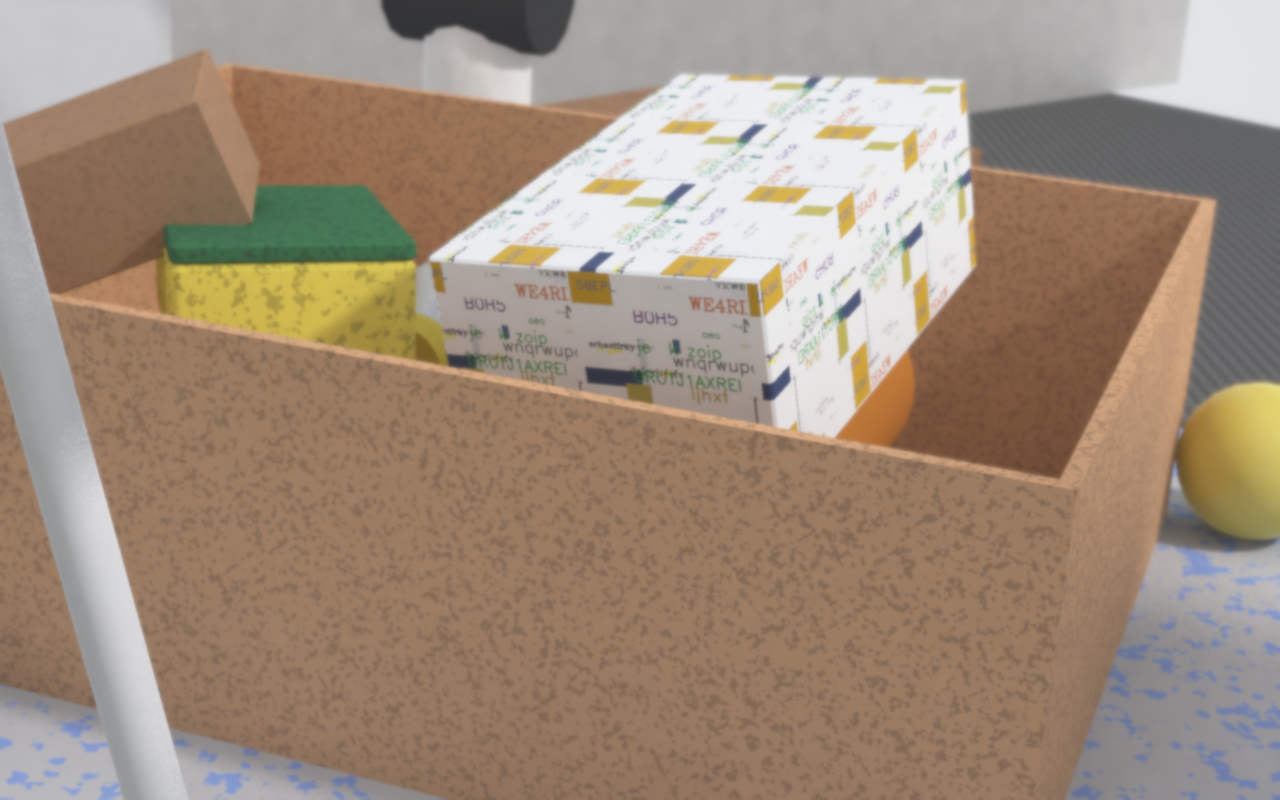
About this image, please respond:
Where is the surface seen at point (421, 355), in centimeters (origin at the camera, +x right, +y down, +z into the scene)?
(-7.2, -1.5, 67.9)

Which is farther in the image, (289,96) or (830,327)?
(289,96)

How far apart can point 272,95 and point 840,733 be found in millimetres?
446

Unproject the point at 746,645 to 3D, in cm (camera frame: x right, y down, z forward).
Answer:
(2.6, 6.0, 50.3)

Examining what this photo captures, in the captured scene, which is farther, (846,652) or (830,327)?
(830,327)

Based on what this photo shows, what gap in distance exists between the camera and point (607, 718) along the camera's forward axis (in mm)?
523

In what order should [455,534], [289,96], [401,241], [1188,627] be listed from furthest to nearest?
[289,96] → [1188,627] → [401,241] → [455,534]

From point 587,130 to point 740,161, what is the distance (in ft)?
0.700

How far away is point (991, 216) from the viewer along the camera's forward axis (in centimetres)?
75.2

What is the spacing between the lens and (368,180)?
839 mm

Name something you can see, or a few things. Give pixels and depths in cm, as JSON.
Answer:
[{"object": "ball", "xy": [1234, 461], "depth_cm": 72.0}]

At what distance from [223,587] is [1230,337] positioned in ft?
10.714

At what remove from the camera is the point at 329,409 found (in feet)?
1.721

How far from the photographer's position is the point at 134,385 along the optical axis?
544mm

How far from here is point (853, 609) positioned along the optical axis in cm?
48.9

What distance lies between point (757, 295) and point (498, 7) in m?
0.493

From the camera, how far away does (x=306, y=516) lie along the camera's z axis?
537mm

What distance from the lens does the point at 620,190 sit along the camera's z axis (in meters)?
0.584
